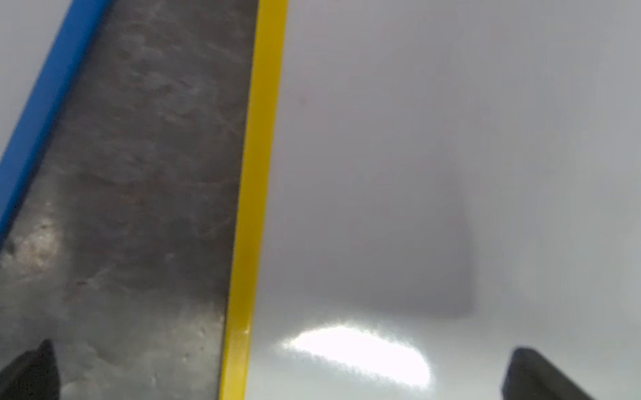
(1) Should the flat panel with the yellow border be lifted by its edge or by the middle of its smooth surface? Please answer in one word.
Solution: Edge
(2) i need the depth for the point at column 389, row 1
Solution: 9.4 centimeters
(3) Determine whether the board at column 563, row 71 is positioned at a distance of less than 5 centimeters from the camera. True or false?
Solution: false
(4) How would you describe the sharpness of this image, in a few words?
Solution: Soft and slightly blurry.
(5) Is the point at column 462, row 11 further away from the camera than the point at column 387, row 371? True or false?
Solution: false
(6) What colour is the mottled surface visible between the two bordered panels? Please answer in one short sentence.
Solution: The mottled surface is dark grey.
